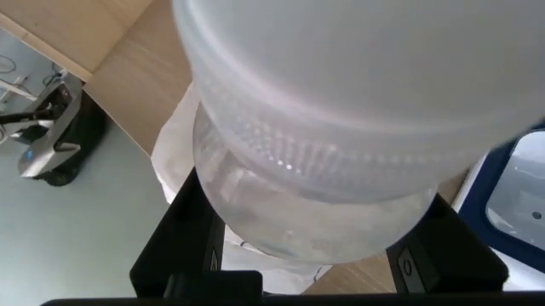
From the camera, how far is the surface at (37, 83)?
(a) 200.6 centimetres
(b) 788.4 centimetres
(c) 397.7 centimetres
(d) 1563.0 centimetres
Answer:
(a)
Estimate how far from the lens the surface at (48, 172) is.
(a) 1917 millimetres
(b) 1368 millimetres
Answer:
(b)
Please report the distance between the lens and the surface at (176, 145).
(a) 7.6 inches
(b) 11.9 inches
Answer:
(b)
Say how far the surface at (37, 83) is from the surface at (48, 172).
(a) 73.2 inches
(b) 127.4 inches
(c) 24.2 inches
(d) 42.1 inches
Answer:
(d)
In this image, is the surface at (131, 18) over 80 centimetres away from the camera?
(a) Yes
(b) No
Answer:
(b)
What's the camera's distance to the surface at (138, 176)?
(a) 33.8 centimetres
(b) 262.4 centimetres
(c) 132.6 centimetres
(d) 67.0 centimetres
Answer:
(c)
